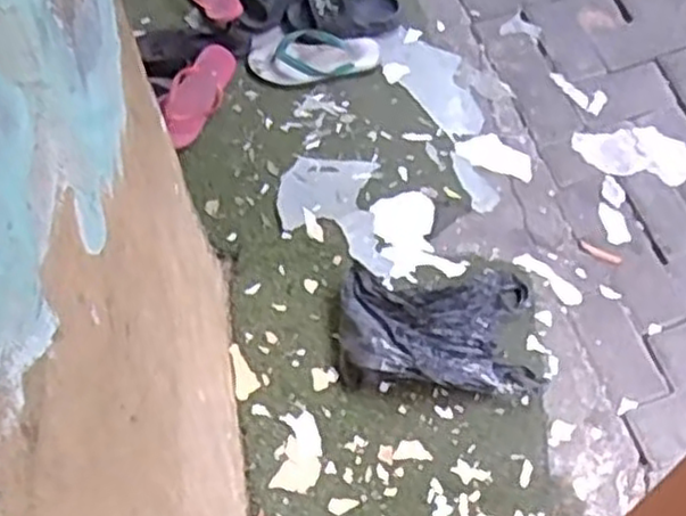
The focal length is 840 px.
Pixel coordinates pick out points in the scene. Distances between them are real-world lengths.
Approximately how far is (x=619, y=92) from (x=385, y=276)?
2.145ft

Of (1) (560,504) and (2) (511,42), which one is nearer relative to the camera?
(1) (560,504)

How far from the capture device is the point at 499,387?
4.392 ft

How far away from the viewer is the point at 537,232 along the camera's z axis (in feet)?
5.018

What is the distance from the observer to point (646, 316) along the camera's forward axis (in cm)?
144.8

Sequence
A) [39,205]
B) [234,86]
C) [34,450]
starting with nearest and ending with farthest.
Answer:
[34,450] < [39,205] < [234,86]

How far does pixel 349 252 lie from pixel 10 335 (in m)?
1.076

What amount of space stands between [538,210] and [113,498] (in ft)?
3.756

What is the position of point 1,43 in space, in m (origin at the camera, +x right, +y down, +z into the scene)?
(-0.192, -0.121, 0.479)

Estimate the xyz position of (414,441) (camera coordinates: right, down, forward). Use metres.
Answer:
(0.114, 0.291, 1.324)

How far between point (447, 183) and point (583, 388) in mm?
451

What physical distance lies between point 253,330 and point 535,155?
0.650 m

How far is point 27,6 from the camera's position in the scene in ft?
1.771

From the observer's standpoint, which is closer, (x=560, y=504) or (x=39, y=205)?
(x=39, y=205)

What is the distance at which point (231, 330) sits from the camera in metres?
1.406

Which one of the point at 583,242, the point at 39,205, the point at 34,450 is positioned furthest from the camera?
the point at 583,242

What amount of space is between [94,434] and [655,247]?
4.074 feet

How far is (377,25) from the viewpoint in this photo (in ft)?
5.729

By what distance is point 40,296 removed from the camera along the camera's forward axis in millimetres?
470

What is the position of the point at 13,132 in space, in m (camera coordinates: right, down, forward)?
(-0.184, -0.070, 0.474)

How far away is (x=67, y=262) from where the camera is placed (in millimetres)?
534

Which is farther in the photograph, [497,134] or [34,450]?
[497,134]

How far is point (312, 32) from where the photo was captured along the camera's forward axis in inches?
67.53
